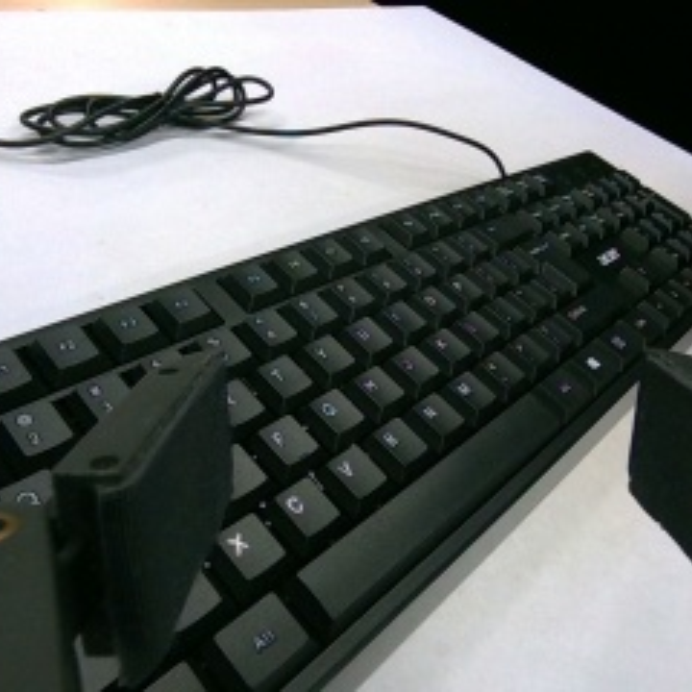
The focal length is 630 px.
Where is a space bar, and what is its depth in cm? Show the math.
Location: (373, 555)
Endpoints: (407, 489), (445, 533)
Span in the image = √((445 − 407)² + (533 − 489)²) = 58 px
Actual span ≈ 1.6 cm
Distance from the camera = focal length × actual span / span in the image = 630 × 1.6 / 58 = 17.4 cm
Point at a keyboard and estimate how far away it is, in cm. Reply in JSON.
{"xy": [431, 338], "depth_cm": 22.7}
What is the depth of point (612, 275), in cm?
30.7
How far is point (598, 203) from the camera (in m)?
0.360
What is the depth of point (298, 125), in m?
0.369
